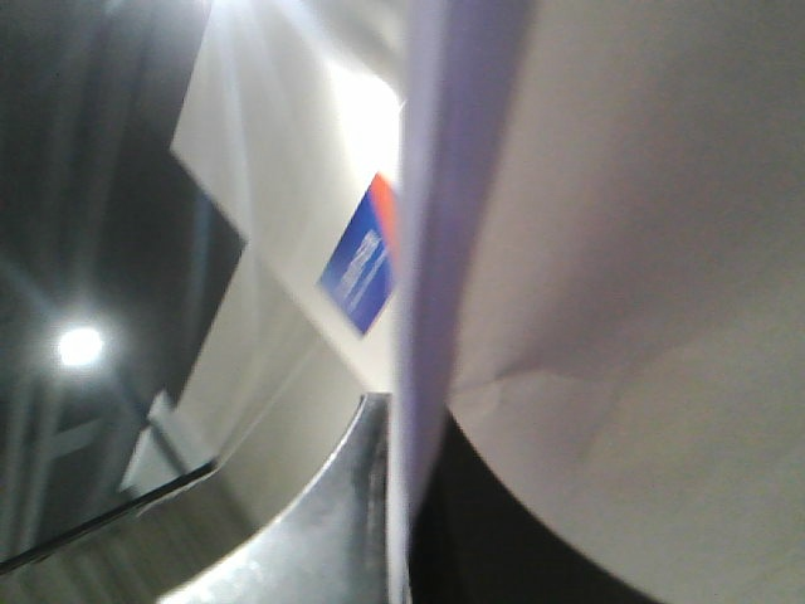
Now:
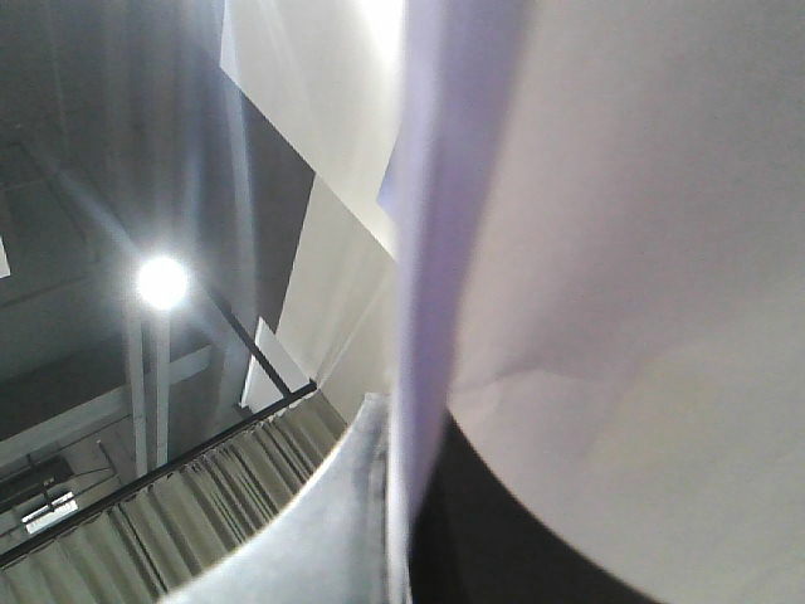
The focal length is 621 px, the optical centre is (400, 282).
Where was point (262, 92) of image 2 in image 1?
[213, 172]
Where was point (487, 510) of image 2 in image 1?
on the gripper
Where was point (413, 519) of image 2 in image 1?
on the gripper
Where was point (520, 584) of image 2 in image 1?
on the gripper
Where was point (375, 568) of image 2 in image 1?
on the gripper
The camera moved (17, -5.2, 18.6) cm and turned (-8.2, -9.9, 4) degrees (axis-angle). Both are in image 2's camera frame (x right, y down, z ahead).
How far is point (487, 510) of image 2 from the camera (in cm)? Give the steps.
In image 1: it moves with the camera, so can't triangulate
Estimated depth ≈ 7.9 cm
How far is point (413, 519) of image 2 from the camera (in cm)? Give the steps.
In image 1: it moves with the camera, so can't triangulate
Estimated depth ≈ 10.2 cm
